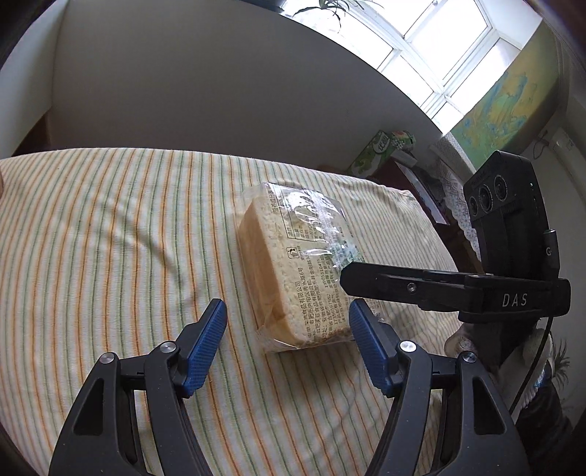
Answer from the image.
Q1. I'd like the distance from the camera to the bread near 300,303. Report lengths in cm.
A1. The bread near 300,303 sits about 11.4 cm away.

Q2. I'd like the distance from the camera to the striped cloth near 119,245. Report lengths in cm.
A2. The striped cloth near 119,245 sits about 11.3 cm away.

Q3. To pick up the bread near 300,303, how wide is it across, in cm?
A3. It measures about 5.6 cm.

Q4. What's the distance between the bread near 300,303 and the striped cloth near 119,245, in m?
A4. Approximately 0.117 m.

